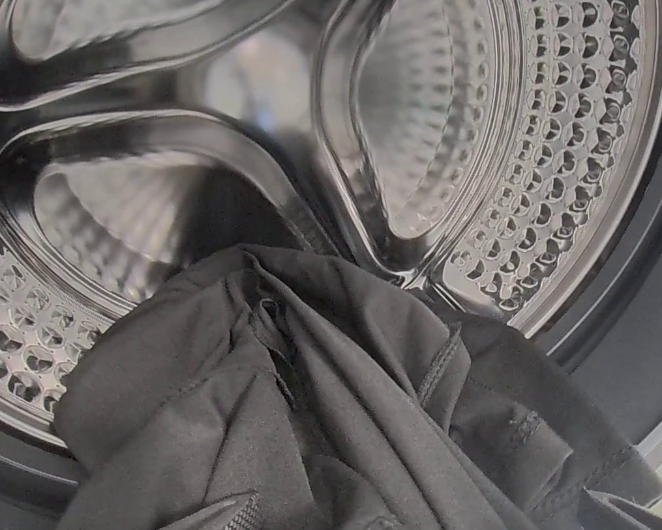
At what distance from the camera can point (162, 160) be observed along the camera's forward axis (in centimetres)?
27.3

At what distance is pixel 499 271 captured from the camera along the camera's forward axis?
0.994 ft

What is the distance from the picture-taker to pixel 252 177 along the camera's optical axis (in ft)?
0.930

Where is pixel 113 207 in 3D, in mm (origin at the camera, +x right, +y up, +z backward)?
(-193, 55, -288)

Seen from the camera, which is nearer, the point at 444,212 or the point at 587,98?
the point at 587,98

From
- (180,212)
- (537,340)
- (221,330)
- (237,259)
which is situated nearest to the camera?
(537,340)

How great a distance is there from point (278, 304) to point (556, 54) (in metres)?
0.322

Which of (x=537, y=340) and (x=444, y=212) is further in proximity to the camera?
(x=444, y=212)

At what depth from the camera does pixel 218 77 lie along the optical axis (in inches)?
9.30

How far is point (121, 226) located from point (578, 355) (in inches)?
14.06

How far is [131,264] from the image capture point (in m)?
0.320

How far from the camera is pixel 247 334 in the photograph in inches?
6.70

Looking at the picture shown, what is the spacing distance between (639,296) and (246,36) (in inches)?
11.14

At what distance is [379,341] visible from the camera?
136mm

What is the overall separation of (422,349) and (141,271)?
0.297 meters

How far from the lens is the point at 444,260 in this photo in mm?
373

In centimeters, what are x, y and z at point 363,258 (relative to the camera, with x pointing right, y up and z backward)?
(3.2, 0.7, -34.2)

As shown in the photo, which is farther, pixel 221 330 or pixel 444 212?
pixel 444 212

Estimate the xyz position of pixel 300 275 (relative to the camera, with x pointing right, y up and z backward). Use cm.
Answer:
(-1.7, -0.5, -19.2)

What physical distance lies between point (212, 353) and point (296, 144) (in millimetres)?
184

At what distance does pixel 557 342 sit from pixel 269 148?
9.62 inches

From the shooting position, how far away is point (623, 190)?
12.4 centimetres

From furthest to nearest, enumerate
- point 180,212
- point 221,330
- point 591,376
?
point 180,212 > point 221,330 > point 591,376
